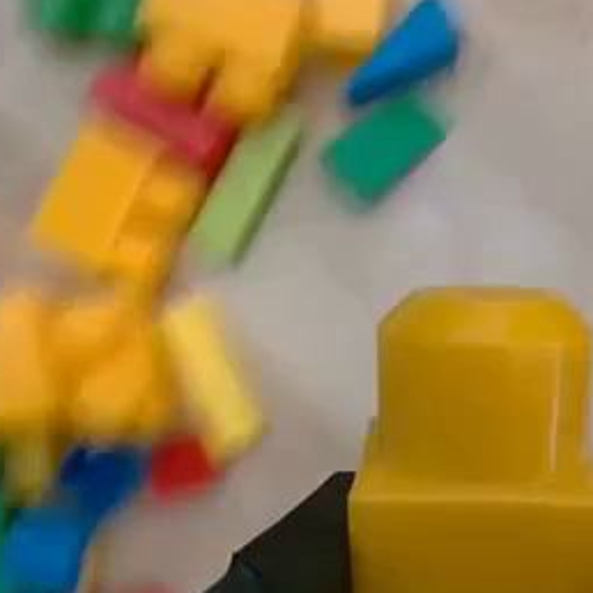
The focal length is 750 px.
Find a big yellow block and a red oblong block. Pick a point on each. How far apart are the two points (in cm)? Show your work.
Big yellow block: at (221, 14), depth ≈ 31.0 cm
Red oblong block: at (196, 136), depth ≈ 33.7 cm
Offset across the image ≈ 4.6 cm
Depth offset = 33.7 - 31.0 = 2.7 cm
Total distance = sqrt(offset across the image^2 + depth offset^2) = sqrt(4.6^2 + 2.7^2) = 5.3 cm
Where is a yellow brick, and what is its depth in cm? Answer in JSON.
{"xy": [341, 10], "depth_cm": 33.4}
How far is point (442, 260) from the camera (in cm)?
36.5
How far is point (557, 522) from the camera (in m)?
0.08
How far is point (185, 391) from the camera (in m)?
0.35
